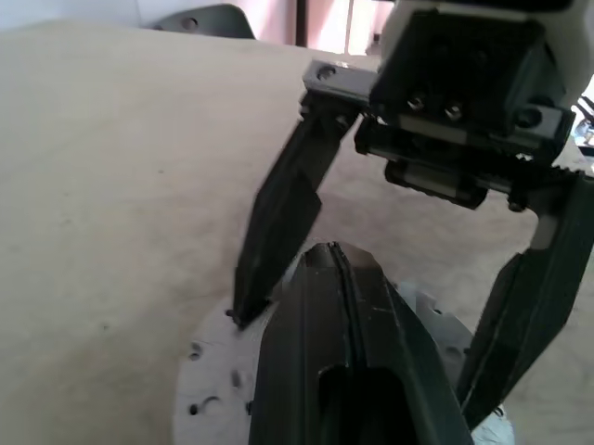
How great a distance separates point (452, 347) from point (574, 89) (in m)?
0.09

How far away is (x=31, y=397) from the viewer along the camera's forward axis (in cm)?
13.0

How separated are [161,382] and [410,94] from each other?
0.13 metres

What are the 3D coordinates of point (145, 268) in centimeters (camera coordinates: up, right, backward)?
(-2.1, -7.5, -18.2)

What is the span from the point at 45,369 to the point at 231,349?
8.3cm

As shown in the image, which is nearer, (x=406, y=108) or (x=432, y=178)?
(x=406, y=108)

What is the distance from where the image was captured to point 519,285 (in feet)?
0.30

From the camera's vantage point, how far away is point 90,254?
0.19 m

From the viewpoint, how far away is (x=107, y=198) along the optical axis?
22.5cm

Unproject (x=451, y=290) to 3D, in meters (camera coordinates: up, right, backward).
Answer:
(-0.032, 0.079, -0.180)

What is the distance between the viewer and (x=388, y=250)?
20.1 centimetres

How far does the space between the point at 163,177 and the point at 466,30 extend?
0.21 m

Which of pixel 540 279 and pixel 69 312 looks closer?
pixel 540 279

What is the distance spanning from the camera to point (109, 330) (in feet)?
0.50

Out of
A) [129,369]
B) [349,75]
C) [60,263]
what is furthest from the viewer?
[60,263]

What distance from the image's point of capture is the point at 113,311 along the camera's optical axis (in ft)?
0.53

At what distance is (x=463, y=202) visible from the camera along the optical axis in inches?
5.05

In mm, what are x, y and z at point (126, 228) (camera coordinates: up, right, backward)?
(-1, -95, -204)

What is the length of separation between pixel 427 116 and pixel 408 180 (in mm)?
44

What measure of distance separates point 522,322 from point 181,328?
0.416ft

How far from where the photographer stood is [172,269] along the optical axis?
0.599 ft

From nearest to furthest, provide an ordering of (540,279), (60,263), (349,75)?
(540,279)
(349,75)
(60,263)

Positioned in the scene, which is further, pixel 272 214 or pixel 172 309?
pixel 172 309
